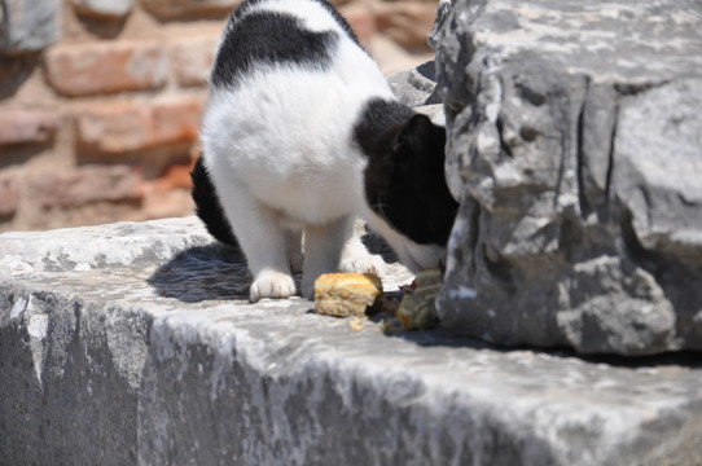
- Checking: how far is point <606, 197> from my camera right now in mm?
- About 934 mm.
- Does the piece of bread seen at <346, 294> lie farther from the camera than the red brick seen at <139, 124>?
- No.
- Estimate how far the piece of bread seen at <346, 294> lies from the red brick seen at <139, 124> in the physical scene. In mm, please.
- About 793 mm.
- Can you estimate how far point <538, 184> is from point <694, 337> in mm?
- About 144 mm.
- Please tell me the depth of point <538, 184> as seen from the camera. In mm, please.
- About 950 mm.
- Tell me how far into the scene point <504, 227> sits, measured from the camera. In mm, please.
- About 961 mm.
- Range to point <694, 337> in mm?
- About 929 mm.
